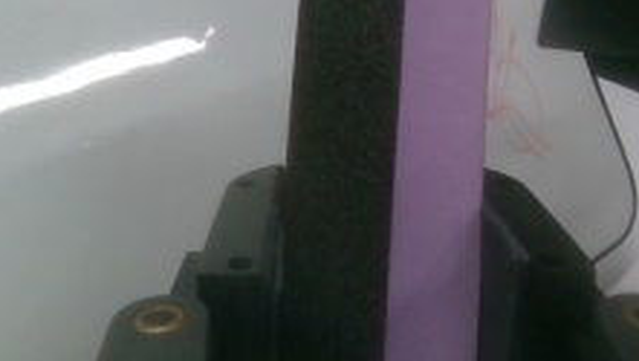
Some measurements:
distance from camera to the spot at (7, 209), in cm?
About 16.9 centimeters.
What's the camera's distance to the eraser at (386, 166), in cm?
About 8.0 centimeters.
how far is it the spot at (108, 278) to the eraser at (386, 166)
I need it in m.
They're about 0.125 meters apart.
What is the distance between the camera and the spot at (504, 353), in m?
Looks like 0.073 meters.
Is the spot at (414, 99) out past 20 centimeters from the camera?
no
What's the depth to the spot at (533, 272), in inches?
2.7 inches or so.
